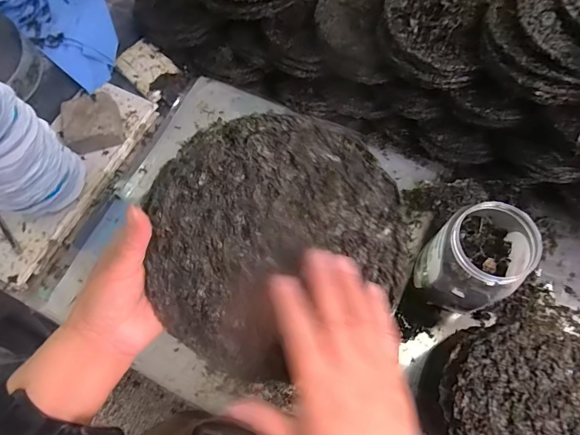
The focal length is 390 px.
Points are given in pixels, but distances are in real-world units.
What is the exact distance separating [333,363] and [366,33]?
574 millimetres

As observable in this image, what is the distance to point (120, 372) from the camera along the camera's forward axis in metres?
0.293

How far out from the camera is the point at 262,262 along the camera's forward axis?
0.953ft

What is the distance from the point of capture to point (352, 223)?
0.302 metres

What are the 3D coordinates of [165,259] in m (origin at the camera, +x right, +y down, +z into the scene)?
(-0.088, 0.030, 0.274)

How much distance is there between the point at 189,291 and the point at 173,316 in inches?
0.88

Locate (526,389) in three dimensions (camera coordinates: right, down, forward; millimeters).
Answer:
(287, 210, 453)

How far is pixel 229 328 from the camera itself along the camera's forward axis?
11.23 inches

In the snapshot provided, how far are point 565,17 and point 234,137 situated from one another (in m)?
0.493

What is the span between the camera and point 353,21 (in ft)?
2.134

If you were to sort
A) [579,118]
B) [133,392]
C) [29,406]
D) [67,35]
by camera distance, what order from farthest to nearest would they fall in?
[133,392]
[67,35]
[579,118]
[29,406]

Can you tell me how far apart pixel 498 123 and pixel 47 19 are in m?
0.857

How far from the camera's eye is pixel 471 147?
0.680m

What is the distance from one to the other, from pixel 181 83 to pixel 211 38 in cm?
11.3

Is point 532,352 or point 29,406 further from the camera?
point 532,352

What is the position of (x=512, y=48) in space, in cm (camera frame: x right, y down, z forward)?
(29.3, -22.1, 51.0)

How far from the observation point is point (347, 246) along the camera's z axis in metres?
0.299

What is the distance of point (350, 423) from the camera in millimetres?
232

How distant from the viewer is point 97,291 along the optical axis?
0.895ft

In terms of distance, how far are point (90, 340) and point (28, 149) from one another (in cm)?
47.8

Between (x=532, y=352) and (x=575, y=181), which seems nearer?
(x=532, y=352)

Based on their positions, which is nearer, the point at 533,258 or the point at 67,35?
the point at 533,258

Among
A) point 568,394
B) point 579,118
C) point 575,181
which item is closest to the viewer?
point 568,394
